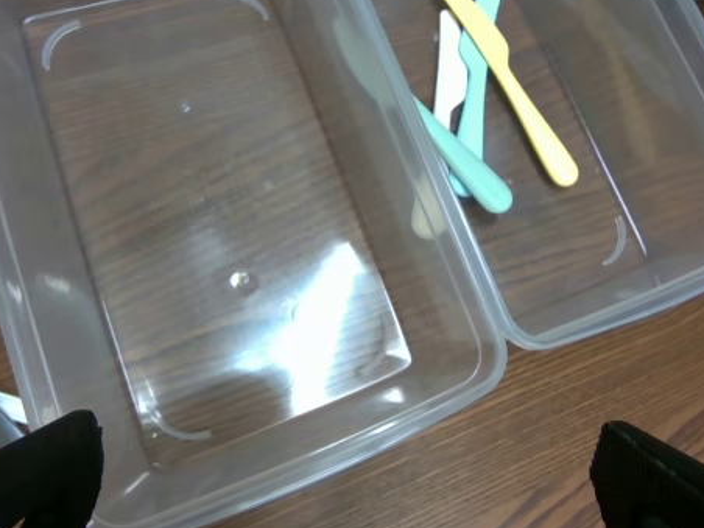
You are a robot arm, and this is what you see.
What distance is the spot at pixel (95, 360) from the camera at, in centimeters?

approximately 25.9 centimeters

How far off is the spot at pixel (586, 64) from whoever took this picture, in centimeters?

approximately 36.0 centimeters

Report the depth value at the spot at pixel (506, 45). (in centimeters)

approximately 35.7 centimeters

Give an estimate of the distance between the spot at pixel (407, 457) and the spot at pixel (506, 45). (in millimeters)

approximately 286 millimeters

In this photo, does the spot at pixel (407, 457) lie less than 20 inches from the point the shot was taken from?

yep

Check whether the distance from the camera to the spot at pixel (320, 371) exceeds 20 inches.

nope

